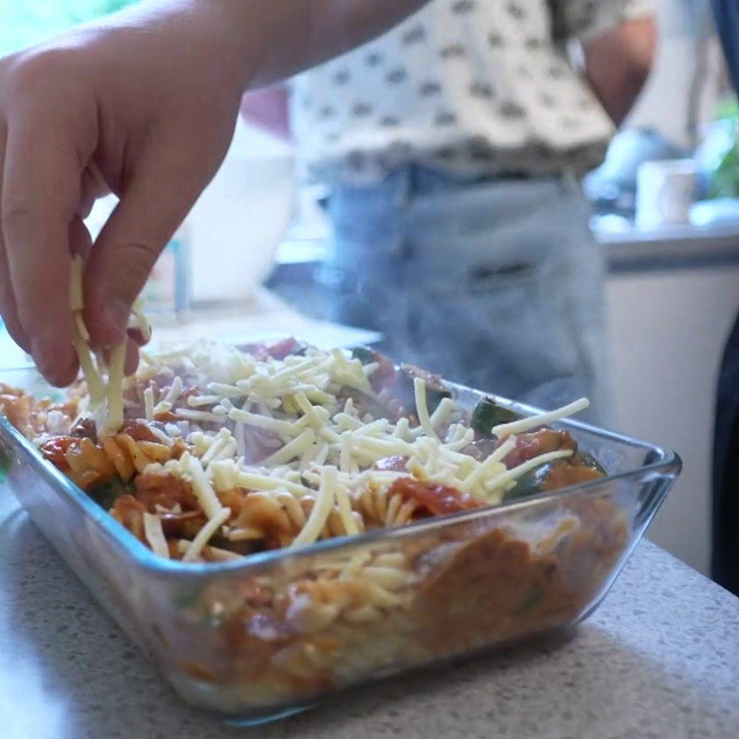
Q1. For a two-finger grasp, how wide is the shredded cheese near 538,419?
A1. 0.5 centimetres

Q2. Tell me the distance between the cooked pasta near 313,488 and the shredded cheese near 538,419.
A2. 10.5 centimetres

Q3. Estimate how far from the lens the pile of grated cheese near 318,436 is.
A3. 51.5 centimetres

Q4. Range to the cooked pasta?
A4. 45.6 centimetres

